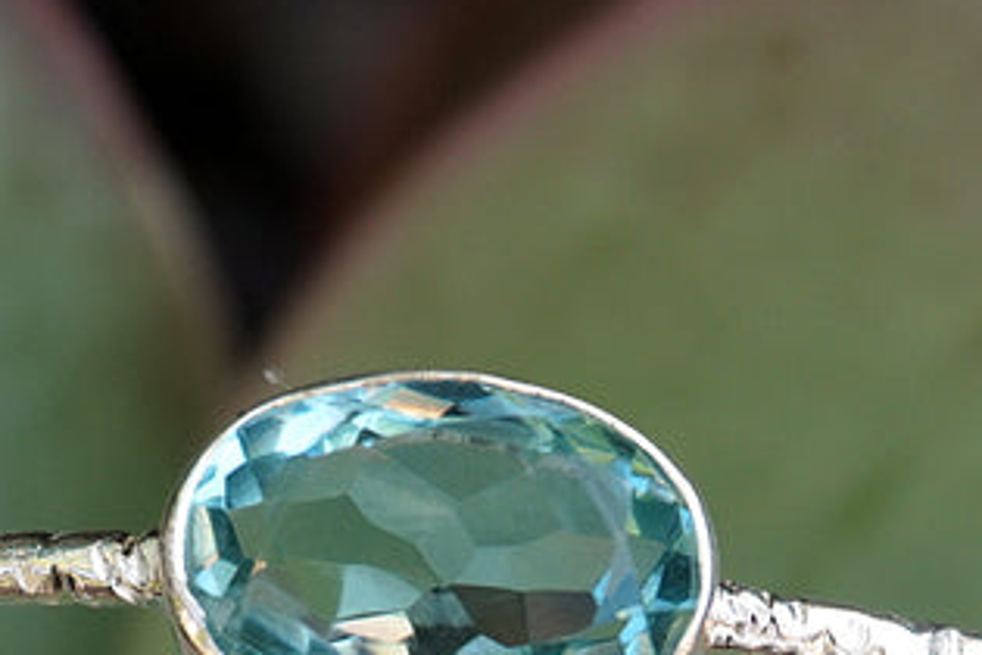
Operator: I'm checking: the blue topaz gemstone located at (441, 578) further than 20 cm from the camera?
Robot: Nope
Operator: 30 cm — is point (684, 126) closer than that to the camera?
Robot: Yep
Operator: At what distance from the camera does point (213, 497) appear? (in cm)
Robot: 14.3
